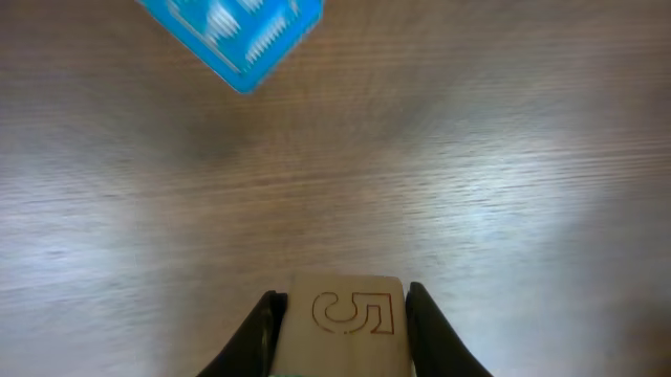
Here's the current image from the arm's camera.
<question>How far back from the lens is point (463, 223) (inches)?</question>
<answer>6.6in</answer>
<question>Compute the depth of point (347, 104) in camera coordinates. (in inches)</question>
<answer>5.1in</answer>
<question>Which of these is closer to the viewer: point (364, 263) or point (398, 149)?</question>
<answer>point (398, 149)</answer>
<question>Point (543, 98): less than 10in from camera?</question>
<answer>yep</answer>
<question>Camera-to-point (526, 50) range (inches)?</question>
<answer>5.0in</answer>
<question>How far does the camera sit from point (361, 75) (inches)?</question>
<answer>4.9in</answer>
